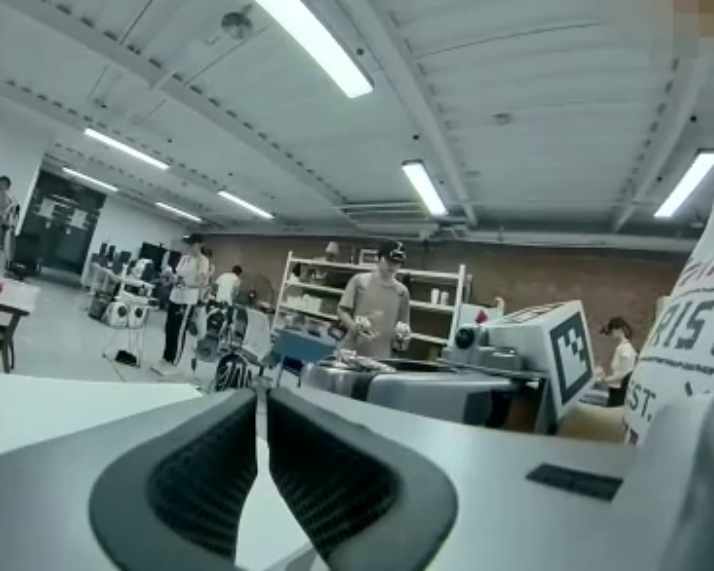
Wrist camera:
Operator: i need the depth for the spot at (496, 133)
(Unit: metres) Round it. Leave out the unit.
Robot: 2.6
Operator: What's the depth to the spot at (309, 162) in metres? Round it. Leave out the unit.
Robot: 3.6
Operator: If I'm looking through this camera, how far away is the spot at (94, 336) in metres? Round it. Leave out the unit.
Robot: 2.7
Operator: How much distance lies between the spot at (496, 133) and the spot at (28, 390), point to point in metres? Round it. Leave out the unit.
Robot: 3.4
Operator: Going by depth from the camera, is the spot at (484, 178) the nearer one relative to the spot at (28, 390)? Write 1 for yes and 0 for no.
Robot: 0
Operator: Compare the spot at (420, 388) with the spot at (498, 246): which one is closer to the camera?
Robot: spot at (420, 388)
